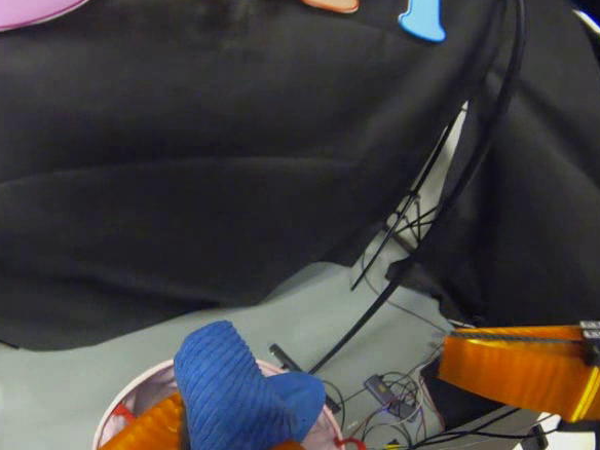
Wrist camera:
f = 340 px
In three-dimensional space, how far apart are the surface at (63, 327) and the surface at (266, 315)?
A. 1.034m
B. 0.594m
B
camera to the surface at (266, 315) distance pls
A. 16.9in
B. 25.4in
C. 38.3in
C
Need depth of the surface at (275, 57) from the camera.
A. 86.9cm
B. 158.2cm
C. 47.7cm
C
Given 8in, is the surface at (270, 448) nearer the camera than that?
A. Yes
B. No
A
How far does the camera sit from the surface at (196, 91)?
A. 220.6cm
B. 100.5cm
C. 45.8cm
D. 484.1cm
C
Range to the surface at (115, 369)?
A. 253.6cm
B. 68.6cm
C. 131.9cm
B
